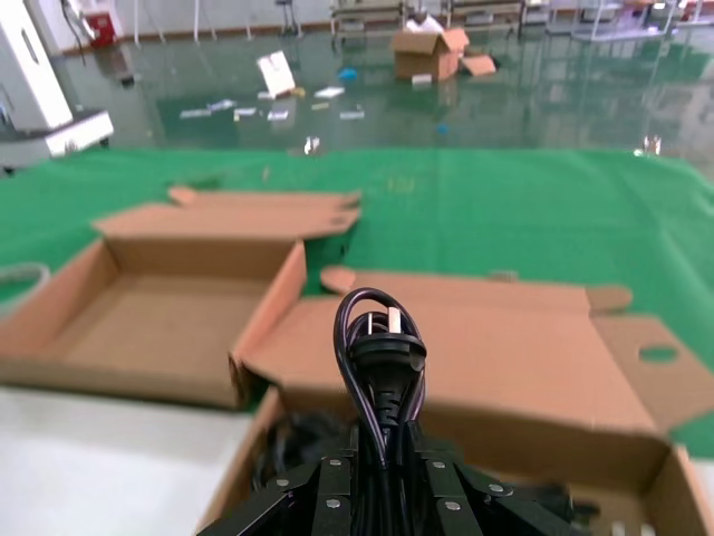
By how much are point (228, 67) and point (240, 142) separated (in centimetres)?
272.9

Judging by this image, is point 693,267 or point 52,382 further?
point 693,267

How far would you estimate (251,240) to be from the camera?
1.568 ft

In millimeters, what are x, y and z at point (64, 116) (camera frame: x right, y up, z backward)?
(-1918, 1002, -2808)

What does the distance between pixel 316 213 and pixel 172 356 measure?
0.898 feet

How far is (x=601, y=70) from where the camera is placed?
4429 millimetres

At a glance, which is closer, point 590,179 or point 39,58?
point 590,179

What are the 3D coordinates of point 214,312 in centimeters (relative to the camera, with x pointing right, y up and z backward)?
(-15.2, -4.3, -45.9)

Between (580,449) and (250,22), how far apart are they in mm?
7922

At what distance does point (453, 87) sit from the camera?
4182mm

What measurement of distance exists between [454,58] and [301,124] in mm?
1802

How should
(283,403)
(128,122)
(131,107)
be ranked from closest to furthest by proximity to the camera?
(283,403) → (128,122) → (131,107)

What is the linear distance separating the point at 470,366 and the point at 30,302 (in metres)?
0.407

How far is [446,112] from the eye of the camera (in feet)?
11.889

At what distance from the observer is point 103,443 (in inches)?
13.11

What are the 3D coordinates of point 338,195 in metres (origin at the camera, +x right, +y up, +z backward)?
(-0.031, 0.113, -0.661)

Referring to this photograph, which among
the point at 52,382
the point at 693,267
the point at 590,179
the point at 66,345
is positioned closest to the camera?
the point at 52,382

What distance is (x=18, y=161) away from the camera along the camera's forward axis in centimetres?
261.2

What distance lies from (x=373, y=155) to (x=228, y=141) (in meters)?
2.770

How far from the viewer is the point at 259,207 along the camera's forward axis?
2.140ft

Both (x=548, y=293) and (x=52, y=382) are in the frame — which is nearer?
(x=52, y=382)

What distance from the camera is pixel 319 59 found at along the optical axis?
5.363 m

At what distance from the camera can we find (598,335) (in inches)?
14.35
